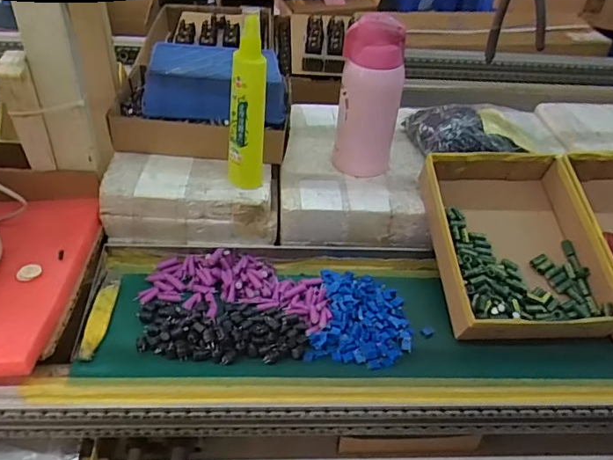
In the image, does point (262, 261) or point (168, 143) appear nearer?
point (262, 261)

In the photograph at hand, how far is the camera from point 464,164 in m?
0.64

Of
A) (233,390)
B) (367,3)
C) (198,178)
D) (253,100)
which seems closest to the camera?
(233,390)

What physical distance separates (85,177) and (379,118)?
39.5cm

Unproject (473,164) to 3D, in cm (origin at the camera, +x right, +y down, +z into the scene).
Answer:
(21.5, -8.5, 64.7)

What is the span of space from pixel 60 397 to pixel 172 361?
10.6 cm

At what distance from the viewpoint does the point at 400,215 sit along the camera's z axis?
65.0 cm

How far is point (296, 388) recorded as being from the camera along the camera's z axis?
0.48 m

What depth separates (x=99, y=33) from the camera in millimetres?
655

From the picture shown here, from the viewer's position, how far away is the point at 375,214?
643 mm

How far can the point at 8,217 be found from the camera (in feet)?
1.96

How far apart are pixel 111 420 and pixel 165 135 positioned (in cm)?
36.7

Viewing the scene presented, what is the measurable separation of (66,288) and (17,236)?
0.371 feet

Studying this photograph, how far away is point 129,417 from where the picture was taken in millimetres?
470

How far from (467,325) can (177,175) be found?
15.55 inches

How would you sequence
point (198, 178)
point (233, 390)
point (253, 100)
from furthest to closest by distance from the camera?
point (198, 178)
point (253, 100)
point (233, 390)

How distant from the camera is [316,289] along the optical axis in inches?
22.70

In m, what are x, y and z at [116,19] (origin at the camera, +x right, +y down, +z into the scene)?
(-0.755, -0.836, 1.954)

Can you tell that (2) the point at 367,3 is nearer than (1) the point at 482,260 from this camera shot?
No

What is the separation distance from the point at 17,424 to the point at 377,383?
34.4cm

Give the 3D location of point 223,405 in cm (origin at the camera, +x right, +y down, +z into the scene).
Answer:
(-7.9, 16.8, 47.5)

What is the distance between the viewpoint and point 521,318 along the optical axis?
51.8 cm

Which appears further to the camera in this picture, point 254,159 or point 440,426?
point 254,159
